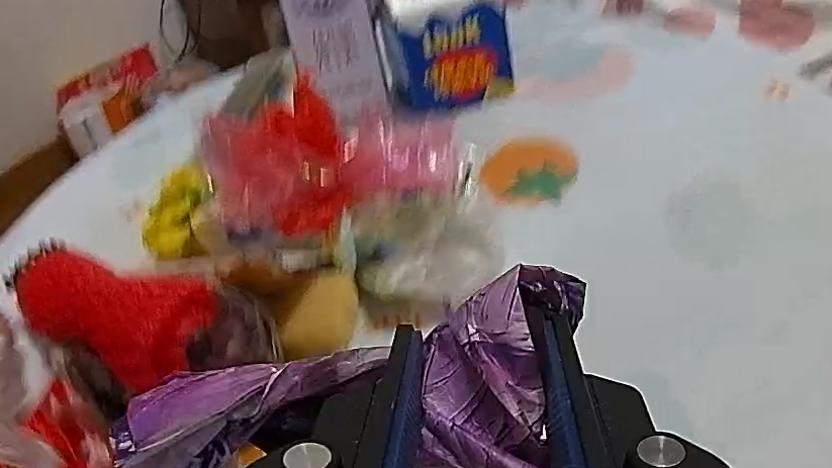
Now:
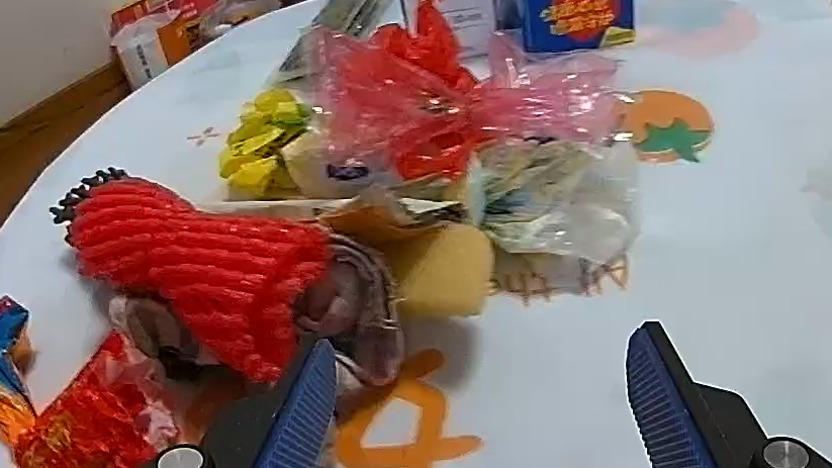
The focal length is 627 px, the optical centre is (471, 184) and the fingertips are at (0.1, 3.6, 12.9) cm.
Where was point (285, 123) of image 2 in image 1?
[196, 194]
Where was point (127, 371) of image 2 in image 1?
[69, 411]
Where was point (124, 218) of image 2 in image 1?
[59, 282]
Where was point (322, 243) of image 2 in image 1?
[211, 295]
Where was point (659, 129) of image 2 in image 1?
[530, 174]
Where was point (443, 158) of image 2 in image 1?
[318, 217]
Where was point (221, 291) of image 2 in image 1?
[131, 338]
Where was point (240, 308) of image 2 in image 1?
[145, 351]
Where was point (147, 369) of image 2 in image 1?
[84, 409]
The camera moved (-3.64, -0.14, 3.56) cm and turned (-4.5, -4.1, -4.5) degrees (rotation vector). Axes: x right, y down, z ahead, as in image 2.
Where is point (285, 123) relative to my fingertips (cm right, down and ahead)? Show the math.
Match in image 1: (196, 194)
Lens distortion: too large to triangulate
Estimated depth: about 28.9 cm
Right of the camera: about -8.9 cm
Down from the camera: about -2.9 cm
From the fingertips = (right, down, depth) - fingertips = (-8.9, -2.9, 28.9) - (0.1, 3.6, 12.9) = (-9.0, -6.5, 16.0) cm
Between the fingers? no
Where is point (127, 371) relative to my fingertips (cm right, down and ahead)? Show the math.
Match in image 1: (69, 411)
Lens distortion: too large to triangulate
Estimated depth: about 17.4 cm
Right of the camera: about -11.1 cm
Down from the camera: about 6.0 cm
From the fingertips = (right, down, depth) - fingertips = (-11.1, 6.0, 17.4) - (0.1, 3.6, 12.9) = (-11.2, 2.4, 4.5) cm
Between the fingers? no
